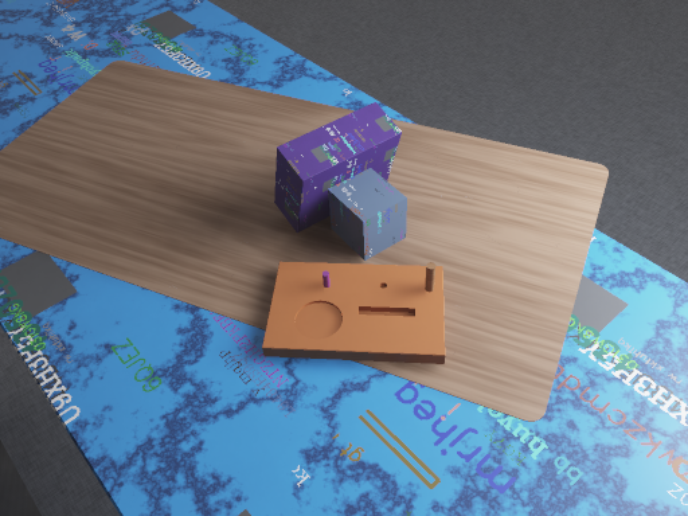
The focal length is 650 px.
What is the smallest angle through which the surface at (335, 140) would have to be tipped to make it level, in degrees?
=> Approximately 17 degrees.
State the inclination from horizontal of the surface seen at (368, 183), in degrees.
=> Approximately 0 degrees.
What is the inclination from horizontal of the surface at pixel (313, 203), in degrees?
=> Approximately 73 degrees.
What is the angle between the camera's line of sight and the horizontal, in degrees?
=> Approximately 47 degrees.
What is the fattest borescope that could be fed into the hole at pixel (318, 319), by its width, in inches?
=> Approximately 1.7 in.
